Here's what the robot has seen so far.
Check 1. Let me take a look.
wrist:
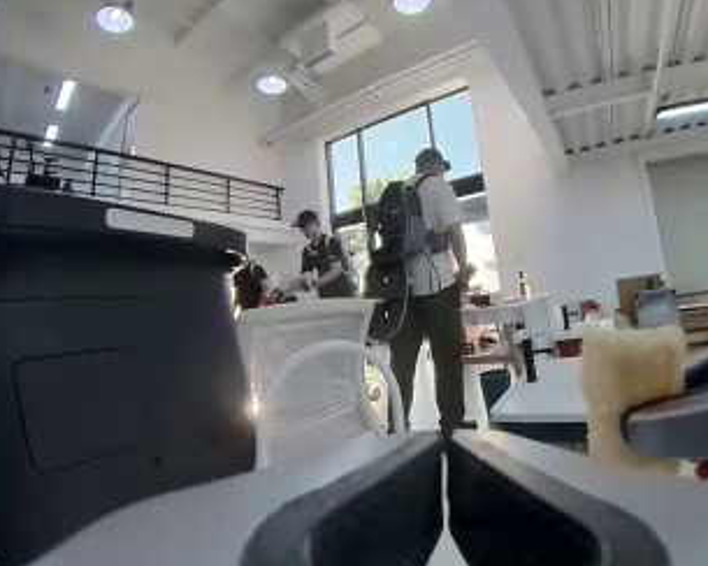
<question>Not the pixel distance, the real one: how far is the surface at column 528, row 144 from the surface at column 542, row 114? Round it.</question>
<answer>Around 191 centimetres.</answer>
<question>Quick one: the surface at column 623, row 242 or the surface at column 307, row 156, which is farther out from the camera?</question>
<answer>The surface at column 307, row 156.</answer>
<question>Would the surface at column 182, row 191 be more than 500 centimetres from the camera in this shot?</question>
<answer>Yes.</answer>
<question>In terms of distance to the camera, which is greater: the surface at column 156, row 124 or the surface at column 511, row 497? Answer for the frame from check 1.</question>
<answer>The surface at column 156, row 124.</answer>
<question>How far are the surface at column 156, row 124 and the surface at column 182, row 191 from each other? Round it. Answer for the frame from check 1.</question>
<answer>Around 125 centimetres.</answer>
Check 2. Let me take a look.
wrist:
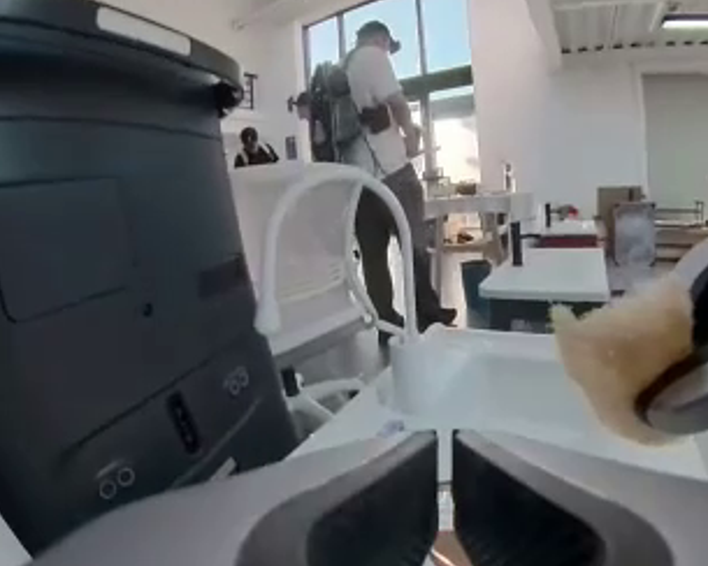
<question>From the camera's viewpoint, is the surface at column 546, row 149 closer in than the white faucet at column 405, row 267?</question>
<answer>No.</answer>
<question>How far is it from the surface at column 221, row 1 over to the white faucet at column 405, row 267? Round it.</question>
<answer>Around 769 centimetres.</answer>
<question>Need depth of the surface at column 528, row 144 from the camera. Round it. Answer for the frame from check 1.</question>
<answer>Around 444 centimetres.</answer>
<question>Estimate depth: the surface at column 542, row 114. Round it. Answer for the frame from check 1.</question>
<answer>Around 275 centimetres.</answer>
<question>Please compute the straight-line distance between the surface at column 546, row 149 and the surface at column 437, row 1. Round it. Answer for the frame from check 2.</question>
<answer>Around 302 centimetres.</answer>
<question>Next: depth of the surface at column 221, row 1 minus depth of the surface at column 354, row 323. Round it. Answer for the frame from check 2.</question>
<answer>Around 426 centimetres.</answer>
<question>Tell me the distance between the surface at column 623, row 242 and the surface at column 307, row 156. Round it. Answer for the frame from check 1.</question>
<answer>Around 616 centimetres.</answer>
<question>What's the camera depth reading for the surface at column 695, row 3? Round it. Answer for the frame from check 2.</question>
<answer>Around 157 centimetres.</answer>
